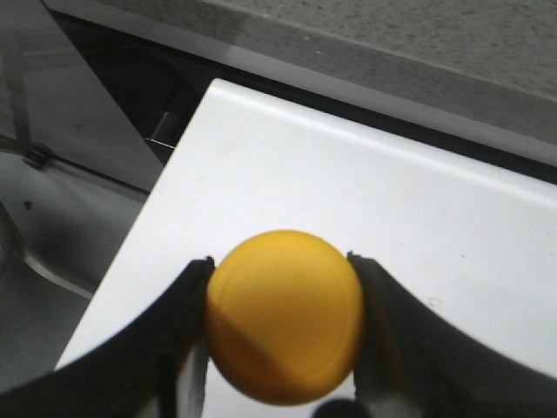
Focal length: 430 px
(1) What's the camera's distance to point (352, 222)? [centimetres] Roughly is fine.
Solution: 32 cm
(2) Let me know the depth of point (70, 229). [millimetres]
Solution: 1102 mm
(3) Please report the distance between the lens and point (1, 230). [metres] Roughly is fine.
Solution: 0.64 m
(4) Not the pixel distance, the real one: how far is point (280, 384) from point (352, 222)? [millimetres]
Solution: 232 mm
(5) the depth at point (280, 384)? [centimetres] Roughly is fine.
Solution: 10 cm
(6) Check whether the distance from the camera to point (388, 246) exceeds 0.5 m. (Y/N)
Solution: N
